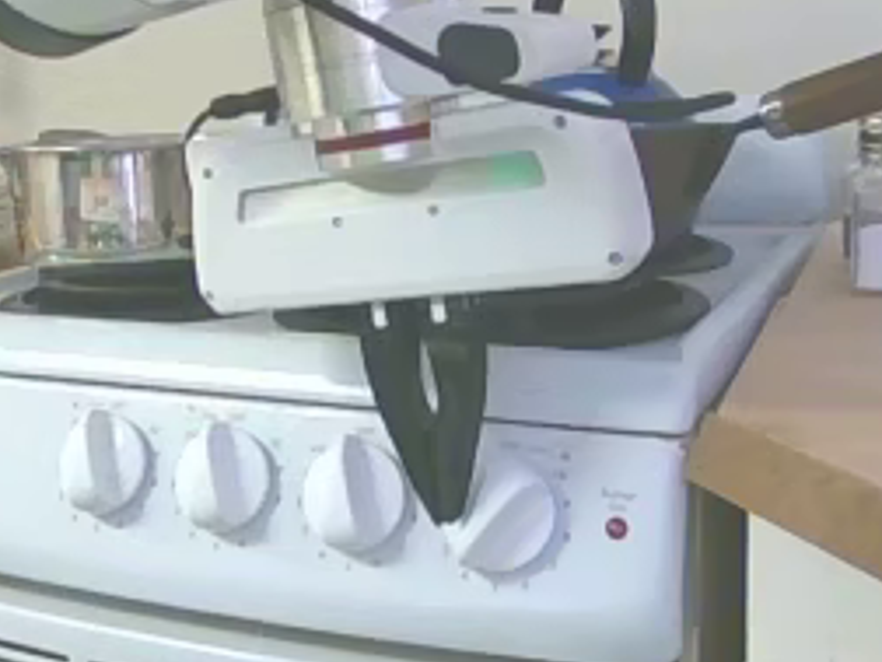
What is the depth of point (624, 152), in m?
0.53
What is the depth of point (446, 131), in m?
0.54
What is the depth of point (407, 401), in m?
0.58
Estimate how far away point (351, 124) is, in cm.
55.7
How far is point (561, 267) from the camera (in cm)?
53.1
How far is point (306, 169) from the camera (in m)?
0.58
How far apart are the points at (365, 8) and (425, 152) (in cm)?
6.3
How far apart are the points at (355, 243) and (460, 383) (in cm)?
7.2
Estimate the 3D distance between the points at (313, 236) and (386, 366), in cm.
6.3
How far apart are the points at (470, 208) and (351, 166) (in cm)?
5.5
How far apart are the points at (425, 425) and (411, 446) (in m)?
0.01
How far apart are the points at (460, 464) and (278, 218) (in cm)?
12.8
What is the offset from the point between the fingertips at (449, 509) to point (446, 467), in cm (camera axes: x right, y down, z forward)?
-0.3, -2.1, -1.4
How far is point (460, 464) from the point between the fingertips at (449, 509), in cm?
2.8
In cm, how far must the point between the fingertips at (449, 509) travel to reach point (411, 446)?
3.4
